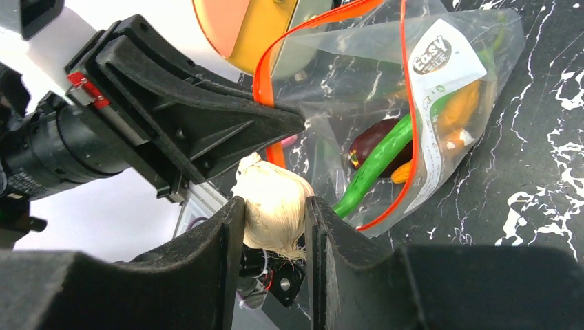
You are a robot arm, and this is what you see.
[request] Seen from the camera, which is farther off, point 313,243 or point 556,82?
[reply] point 556,82
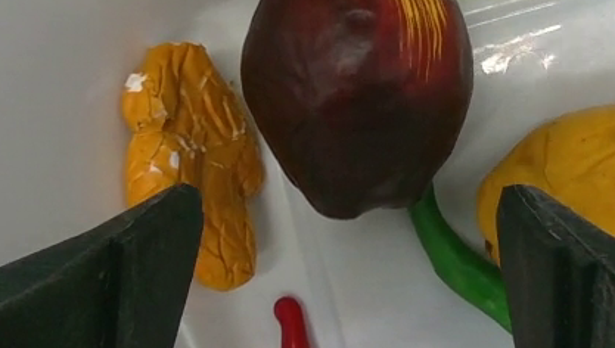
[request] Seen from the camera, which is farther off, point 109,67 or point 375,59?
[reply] point 109,67
